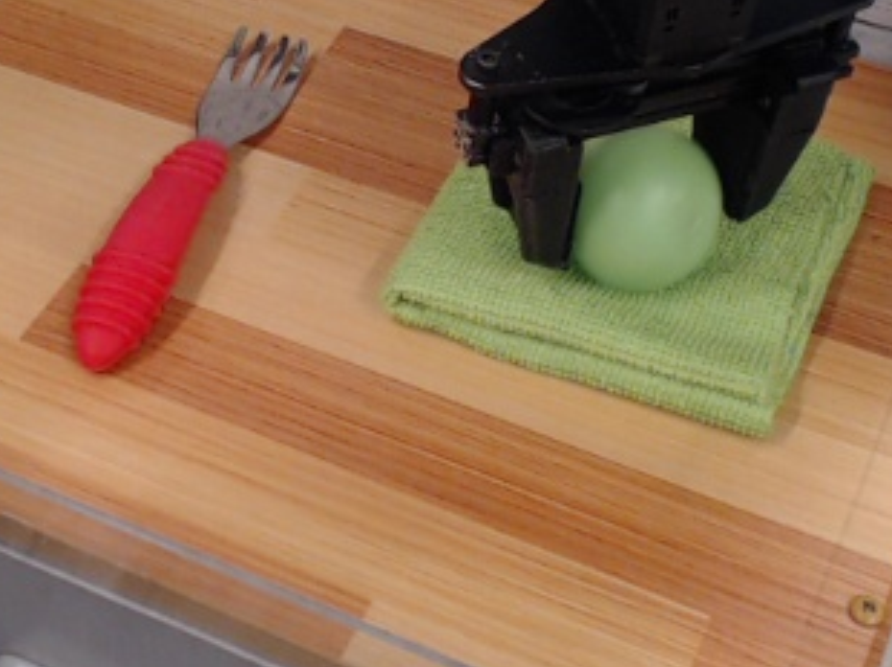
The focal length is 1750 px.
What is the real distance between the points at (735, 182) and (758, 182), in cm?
1.3
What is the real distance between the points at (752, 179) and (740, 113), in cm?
1.7
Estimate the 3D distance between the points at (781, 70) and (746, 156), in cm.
3.2
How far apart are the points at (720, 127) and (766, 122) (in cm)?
2.6
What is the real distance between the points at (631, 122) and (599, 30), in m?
0.028
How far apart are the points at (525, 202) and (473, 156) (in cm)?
1.8
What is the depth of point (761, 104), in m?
0.428
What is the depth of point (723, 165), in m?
0.457
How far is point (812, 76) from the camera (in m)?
0.412
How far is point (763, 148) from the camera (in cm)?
43.3
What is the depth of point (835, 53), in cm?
41.6
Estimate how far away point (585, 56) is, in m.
0.394
